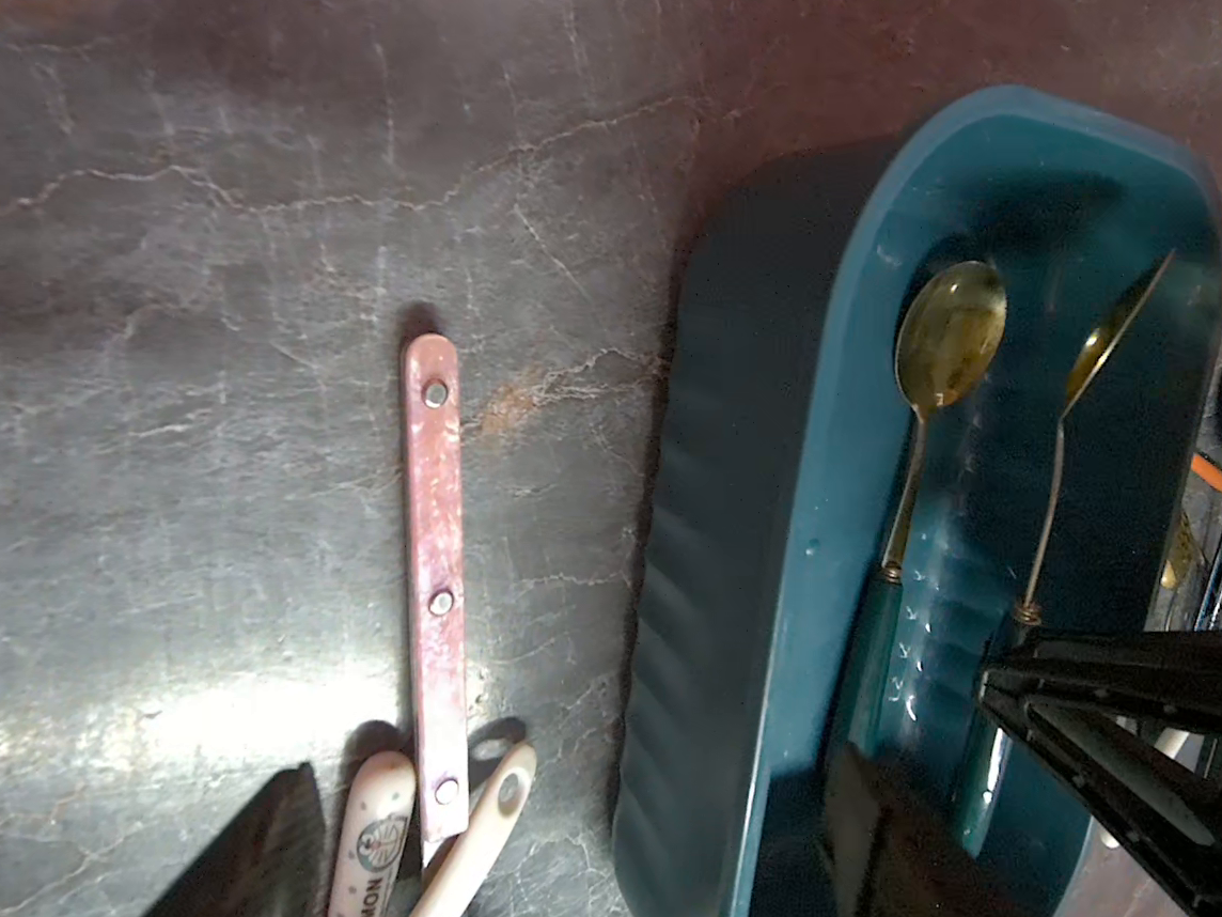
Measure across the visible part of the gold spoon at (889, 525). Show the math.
Real size ≈ 15.1 cm
Endpoints: (836, 698), (972, 261)
Size in pixels = √((972 - 836)² + (698 - 261)²) = 458 px
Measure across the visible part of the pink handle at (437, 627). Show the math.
Real size ≈ 11.5 cm
Endpoints: (428, 334), (445, 839)
Size in pixels = √((445 - 428)² + (839 - 334)²) = 505 px
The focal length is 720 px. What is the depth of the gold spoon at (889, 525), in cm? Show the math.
Depth = focal length · real size / size in pixels = 720 · 15.1 / 458 = 23.7 cm
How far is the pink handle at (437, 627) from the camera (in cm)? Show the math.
Depth = focal length · real size / size in pixels = 720 · 11.5 / 505 = 16.4 cm
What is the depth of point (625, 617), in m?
0.207
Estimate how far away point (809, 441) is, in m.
0.145
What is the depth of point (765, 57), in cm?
19.3
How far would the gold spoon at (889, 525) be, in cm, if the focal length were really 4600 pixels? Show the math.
Depth = focal length · real size / size in pixels = 4600 · 15.1 / 458 = 151.7 cm
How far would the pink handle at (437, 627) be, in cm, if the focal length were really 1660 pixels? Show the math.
Depth = focal length · real size / size in pixels = 1660 · 11.5 / 505 = 37.8 cm
